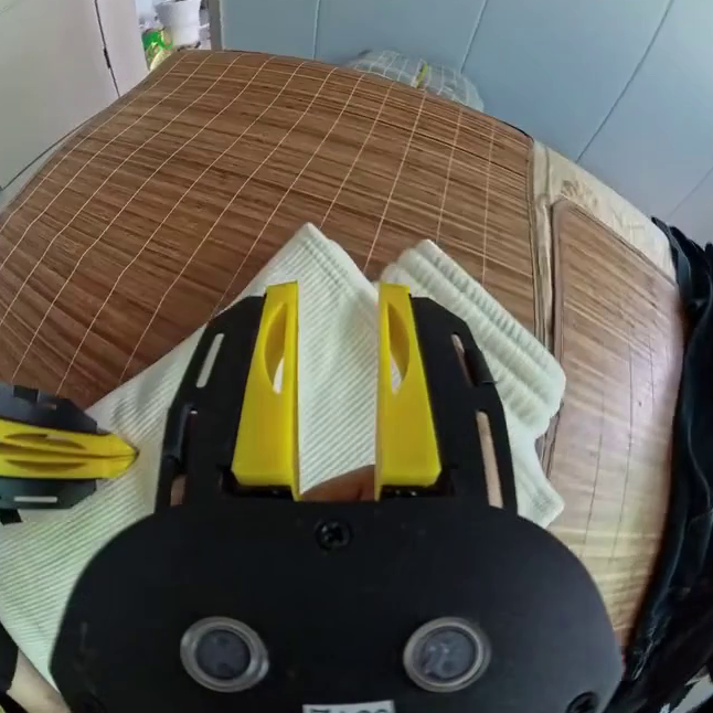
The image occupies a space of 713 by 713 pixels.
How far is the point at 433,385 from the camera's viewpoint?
8.1cm

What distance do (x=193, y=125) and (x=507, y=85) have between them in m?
0.97

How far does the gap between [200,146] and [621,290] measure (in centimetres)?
64.6

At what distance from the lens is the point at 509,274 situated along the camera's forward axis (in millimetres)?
327

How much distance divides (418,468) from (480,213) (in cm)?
37.9

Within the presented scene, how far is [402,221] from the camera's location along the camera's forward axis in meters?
0.33

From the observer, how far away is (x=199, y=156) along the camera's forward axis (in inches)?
12.38

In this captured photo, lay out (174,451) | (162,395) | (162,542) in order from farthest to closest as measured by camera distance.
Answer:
1. (162,395)
2. (174,451)
3. (162,542)

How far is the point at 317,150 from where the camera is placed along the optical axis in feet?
1.12

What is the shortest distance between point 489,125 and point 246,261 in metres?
0.50

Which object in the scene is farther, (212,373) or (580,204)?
(580,204)

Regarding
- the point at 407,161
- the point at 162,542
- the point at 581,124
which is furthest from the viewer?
the point at 581,124

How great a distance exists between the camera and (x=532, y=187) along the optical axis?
1.273 ft

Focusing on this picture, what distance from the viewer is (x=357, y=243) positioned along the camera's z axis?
1.005ft

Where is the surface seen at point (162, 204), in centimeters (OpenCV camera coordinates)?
(-22.8, -16.9, 28.6)

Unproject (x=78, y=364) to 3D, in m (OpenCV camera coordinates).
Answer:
(-0.265, 0.021, 0.225)

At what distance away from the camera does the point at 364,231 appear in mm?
313

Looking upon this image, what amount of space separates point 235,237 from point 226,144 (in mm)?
171

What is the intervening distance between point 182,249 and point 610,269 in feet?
1.90

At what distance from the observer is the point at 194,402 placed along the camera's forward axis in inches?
2.94

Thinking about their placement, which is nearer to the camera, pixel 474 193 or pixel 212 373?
pixel 212 373

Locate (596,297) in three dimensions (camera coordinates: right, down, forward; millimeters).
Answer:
(326, -65, 340)

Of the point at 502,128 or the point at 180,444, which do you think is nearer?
the point at 180,444
